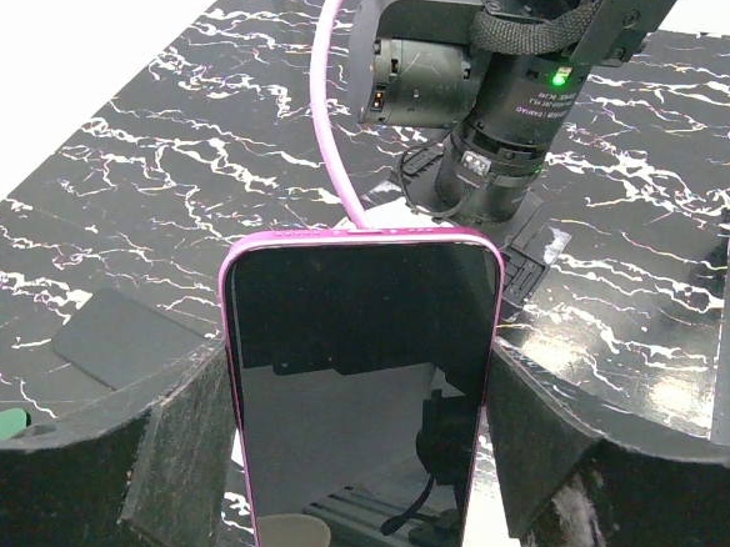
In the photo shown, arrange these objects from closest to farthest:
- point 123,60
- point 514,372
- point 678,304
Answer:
1. point 514,372
2. point 678,304
3. point 123,60

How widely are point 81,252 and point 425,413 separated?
45.9 centimetres

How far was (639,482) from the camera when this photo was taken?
0.205 feet

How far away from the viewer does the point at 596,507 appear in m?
0.074

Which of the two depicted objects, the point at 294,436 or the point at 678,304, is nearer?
the point at 294,436

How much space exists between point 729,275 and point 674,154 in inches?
5.68

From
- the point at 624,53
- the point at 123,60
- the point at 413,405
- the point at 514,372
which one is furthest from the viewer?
the point at 123,60

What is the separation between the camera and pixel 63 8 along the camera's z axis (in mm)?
550

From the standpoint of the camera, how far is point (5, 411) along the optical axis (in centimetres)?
39.3

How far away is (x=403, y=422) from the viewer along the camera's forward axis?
13.9 centimetres

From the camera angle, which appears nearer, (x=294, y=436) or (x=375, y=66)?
(x=294, y=436)

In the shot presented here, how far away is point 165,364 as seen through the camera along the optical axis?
396mm

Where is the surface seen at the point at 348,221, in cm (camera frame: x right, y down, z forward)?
(-1.6, -5.0, 47.0)

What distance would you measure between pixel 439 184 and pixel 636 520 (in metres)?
0.261

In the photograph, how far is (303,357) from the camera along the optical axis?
12.8 centimetres

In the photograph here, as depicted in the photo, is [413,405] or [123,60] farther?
[123,60]

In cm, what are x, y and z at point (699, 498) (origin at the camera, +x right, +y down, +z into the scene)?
(3.7, 2.5, 5.1)

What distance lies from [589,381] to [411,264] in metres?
0.298

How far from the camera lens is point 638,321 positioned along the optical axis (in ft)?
1.256

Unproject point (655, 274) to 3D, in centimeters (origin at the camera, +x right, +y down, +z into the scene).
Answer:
(24.6, 0.1, 40.5)

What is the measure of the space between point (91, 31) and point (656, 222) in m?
0.654

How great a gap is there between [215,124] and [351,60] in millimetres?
374

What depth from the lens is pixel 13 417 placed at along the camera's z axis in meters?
0.390
